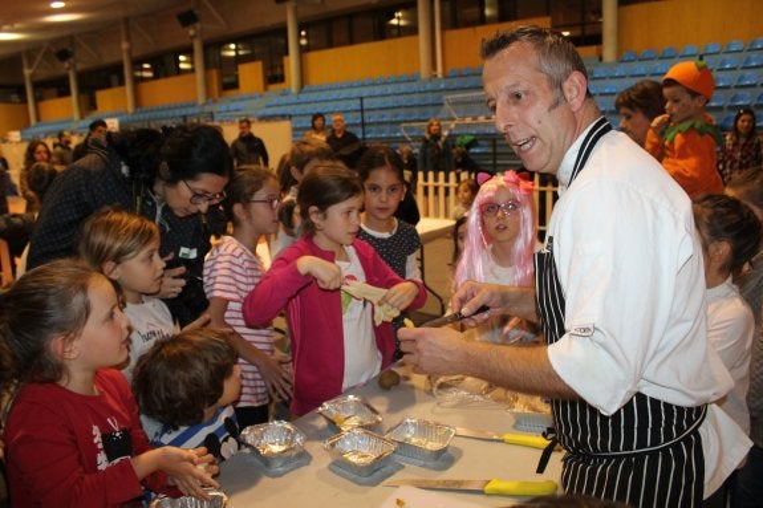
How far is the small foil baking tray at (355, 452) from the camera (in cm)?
188.7
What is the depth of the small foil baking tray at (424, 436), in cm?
198.0
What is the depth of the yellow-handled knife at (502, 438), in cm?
198.7
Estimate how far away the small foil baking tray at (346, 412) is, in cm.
218.6
